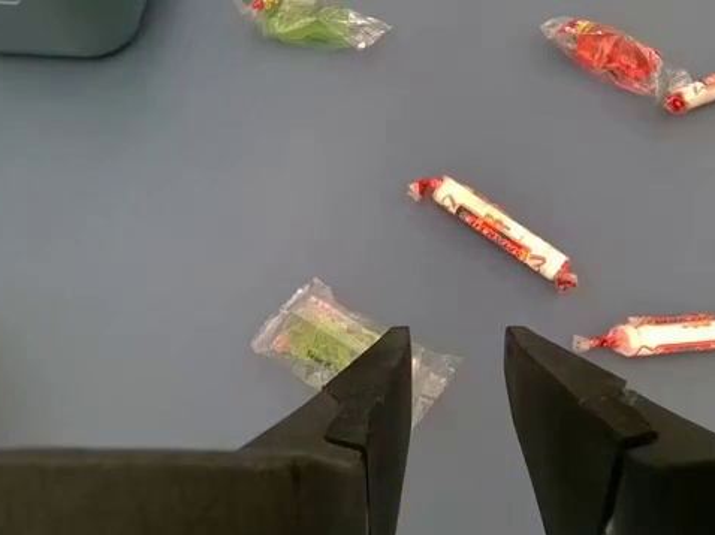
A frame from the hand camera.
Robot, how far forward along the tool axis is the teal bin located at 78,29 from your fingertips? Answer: 0.152 m
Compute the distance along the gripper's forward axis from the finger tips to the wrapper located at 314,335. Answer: 0.066 m
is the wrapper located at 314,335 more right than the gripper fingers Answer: no
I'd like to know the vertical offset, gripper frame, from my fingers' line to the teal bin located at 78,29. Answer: 0.087 m up
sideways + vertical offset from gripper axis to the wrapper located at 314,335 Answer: 0.047 m left, 0.028 m down
